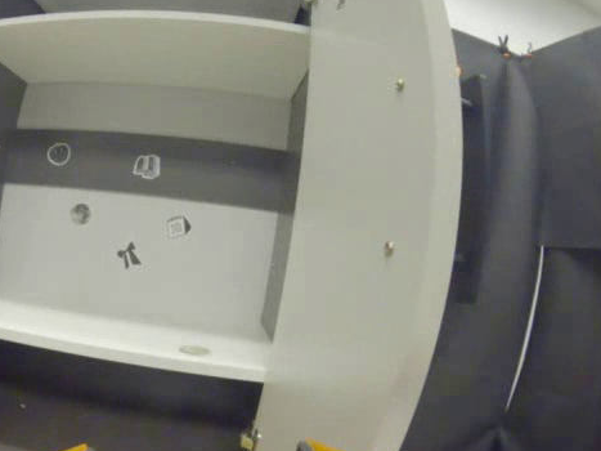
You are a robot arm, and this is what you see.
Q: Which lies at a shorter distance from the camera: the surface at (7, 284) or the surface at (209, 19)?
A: surface at (209, 19)
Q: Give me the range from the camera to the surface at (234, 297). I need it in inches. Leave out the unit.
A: 28.1
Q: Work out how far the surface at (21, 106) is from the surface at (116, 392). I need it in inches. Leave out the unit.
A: 26.1
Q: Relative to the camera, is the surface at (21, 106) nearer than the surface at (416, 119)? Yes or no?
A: no
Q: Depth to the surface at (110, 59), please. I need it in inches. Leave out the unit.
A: 22.2
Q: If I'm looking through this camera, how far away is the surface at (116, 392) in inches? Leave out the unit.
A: 26.4
